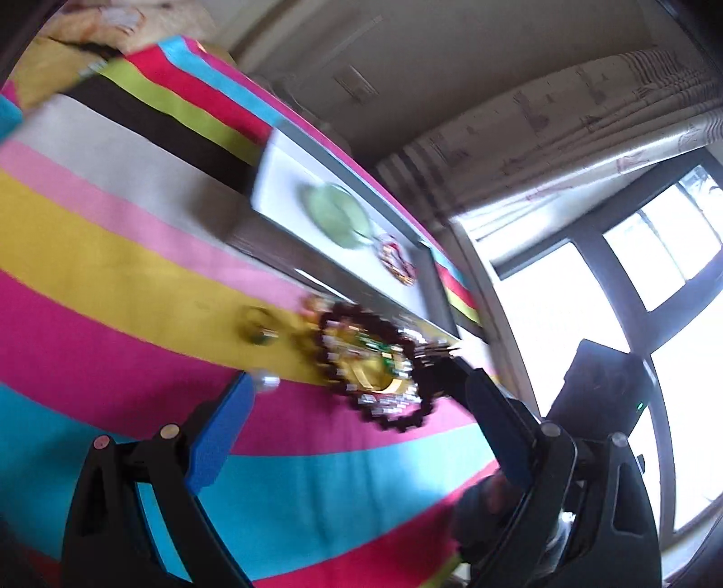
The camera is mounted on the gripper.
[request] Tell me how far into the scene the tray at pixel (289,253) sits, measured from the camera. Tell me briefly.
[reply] The tray at pixel (289,253) sits about 17.2 cm away.
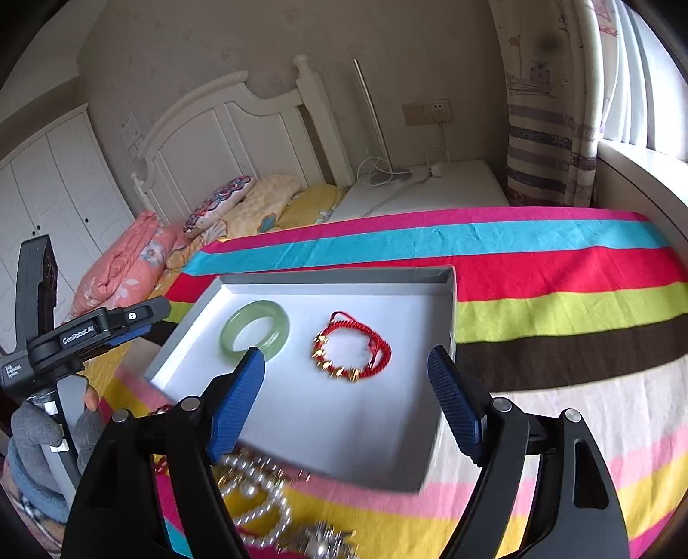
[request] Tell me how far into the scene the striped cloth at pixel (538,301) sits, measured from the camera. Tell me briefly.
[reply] The striped cloth at pixel (538,301) sits about 18.3 cm away.
